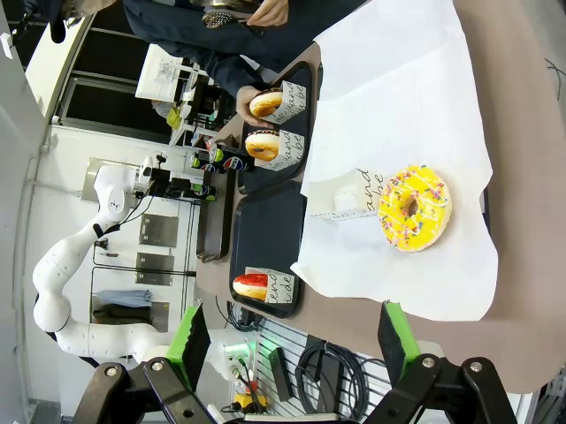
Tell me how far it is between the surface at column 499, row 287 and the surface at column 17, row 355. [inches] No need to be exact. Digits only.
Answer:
159
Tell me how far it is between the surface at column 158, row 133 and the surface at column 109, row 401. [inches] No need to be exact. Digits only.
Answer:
158
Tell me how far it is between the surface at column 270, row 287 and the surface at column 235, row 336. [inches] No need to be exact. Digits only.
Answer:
20
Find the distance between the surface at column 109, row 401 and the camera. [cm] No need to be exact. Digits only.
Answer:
7
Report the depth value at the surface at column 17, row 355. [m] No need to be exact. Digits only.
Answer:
2.47
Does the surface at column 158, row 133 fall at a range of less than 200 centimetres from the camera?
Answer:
No
